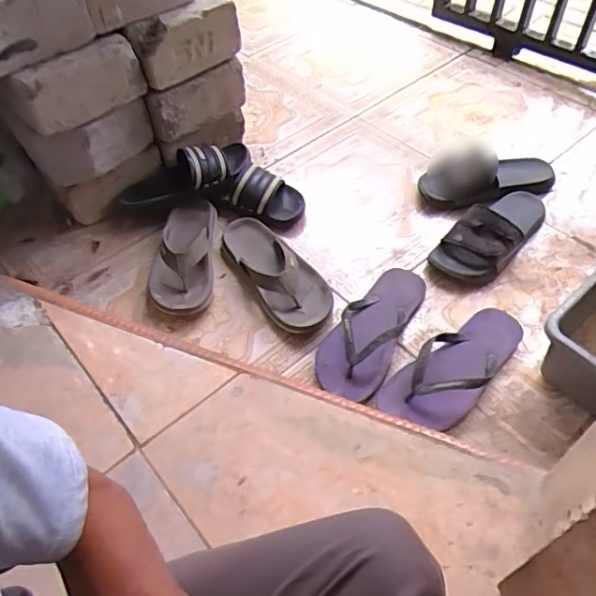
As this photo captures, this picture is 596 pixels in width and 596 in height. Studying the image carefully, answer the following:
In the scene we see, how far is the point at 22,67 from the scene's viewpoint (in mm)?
846

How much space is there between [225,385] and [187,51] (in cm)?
61.9

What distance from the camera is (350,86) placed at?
1360 mm

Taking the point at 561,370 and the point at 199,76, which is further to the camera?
the point at 199,76

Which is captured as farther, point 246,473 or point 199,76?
point 199,76

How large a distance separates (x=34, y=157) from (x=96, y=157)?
140 mm

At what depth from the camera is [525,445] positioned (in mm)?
741

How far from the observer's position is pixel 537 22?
1805 mm

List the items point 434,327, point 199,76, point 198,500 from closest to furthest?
point 198,500, point 434,327, point 199,76

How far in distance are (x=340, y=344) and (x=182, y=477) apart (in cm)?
30.6

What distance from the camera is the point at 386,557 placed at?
0.392 m

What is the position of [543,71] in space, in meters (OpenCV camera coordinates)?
(0.619, -0.570, 1.347)

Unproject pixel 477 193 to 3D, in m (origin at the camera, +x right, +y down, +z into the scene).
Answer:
(0.349, -0.203, 1.040)

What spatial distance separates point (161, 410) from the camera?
2.339ft

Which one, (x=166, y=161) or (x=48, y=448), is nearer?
(x=48, y=448)

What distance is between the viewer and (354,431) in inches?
26.94

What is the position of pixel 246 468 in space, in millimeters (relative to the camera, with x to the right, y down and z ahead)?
(-63, 210, 660)

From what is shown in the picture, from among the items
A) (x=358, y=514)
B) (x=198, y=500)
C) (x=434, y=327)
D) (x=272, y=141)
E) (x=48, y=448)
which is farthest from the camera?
(x=272, y=141)

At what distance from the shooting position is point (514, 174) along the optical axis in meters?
1.058

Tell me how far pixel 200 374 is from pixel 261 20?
1.430 meters

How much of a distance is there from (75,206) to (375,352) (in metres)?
0.659

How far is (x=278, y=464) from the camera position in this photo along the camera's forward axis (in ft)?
2.168

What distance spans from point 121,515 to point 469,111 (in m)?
1.144
